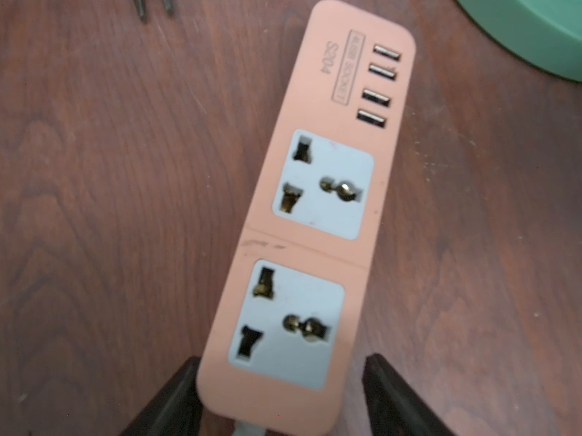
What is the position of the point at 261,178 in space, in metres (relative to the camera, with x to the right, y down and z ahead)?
(-0.011, -0.013, 0.087)

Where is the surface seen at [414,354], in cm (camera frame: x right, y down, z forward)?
(5.9, 6.1, 11.6)

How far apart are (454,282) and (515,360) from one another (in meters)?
0.05

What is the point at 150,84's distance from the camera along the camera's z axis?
0.387 ft

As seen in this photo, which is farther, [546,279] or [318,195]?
[546,279]

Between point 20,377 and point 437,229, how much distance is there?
0.628 feet

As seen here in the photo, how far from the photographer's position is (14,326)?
9.4 cm

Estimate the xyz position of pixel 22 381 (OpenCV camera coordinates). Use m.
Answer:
(-0.103, 0.059, 0.091)

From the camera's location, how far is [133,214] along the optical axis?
107 millimetres

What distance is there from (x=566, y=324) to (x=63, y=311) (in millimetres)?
242

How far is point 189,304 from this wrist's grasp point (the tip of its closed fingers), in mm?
47

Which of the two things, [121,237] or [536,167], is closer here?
[121,237]

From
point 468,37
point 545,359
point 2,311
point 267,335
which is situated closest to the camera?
point 267,335

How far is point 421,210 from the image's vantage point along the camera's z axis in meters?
0.13

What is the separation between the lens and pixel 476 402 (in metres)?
0.12

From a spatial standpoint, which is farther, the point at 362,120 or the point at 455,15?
the point at 455,15

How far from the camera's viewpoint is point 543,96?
0.15 metres

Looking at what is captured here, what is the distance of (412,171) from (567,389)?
13.1cm

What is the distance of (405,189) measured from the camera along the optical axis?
129 mm

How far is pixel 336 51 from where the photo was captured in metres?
0.10

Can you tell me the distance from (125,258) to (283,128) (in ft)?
0.28

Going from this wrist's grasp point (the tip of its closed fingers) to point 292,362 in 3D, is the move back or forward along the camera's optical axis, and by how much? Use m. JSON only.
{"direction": "back", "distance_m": 0.021}

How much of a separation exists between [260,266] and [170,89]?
9.7 cm

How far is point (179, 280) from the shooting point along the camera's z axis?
105 mm

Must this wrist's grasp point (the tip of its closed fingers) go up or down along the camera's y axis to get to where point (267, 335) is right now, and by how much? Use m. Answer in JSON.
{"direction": "up", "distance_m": 0.018}

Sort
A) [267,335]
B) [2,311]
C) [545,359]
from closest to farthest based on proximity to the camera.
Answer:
[267,335] → [2,311] → [545,359]

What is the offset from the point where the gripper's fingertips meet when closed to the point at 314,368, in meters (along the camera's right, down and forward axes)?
(0.008, -0.008, -0.020)
